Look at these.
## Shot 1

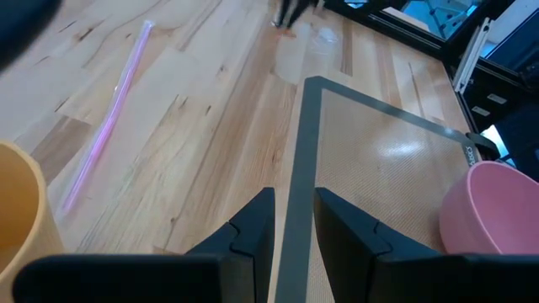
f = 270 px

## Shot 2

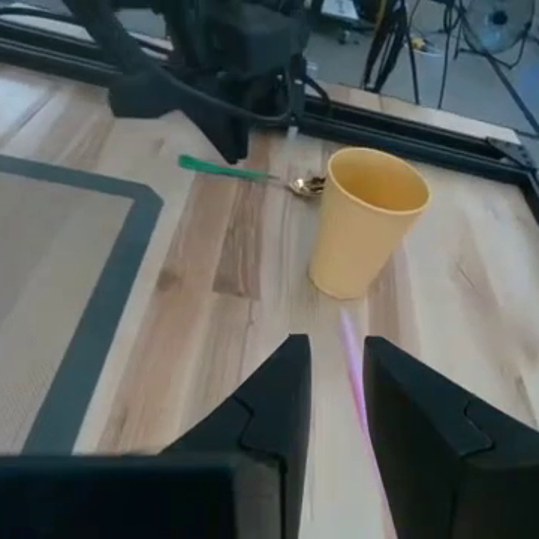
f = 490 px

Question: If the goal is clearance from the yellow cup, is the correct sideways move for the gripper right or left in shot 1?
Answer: right

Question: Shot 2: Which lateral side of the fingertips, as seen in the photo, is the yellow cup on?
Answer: right

